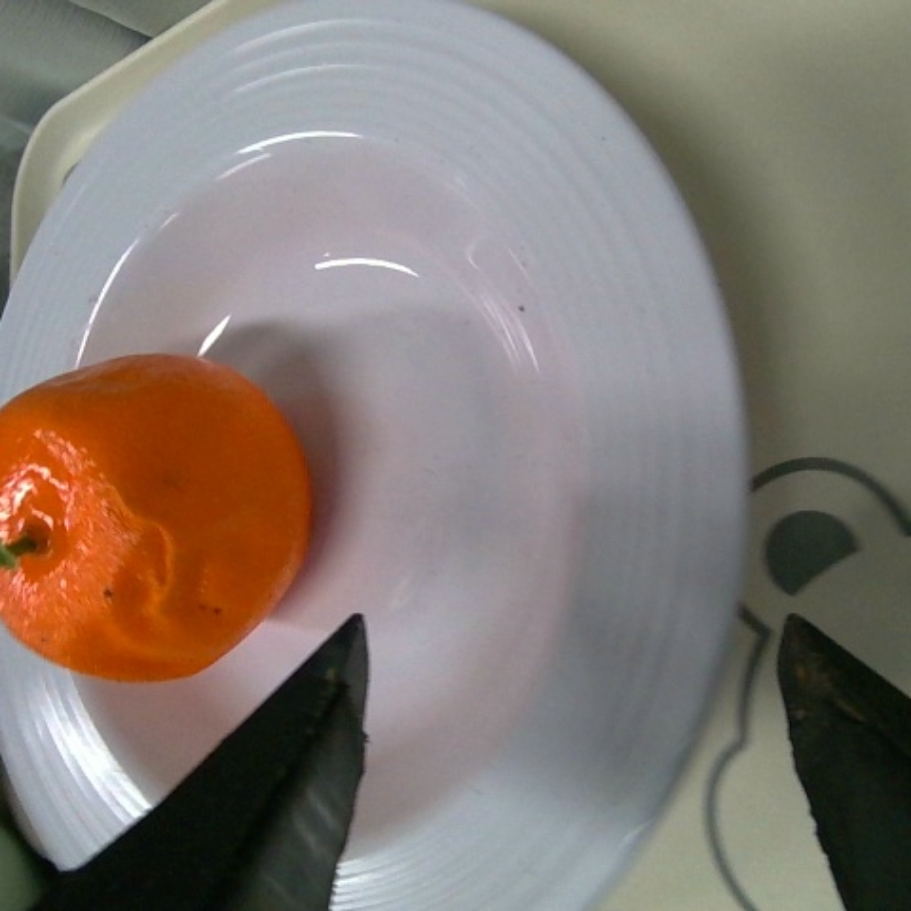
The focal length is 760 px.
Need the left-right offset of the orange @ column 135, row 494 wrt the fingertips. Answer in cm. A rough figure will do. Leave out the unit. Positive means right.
-8

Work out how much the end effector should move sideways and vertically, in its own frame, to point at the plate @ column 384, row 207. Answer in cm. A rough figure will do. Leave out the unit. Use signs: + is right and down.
(-4, -3)

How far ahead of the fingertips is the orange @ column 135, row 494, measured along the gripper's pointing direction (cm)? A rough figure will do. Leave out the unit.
5

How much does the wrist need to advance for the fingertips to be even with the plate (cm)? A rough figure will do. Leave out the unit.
11

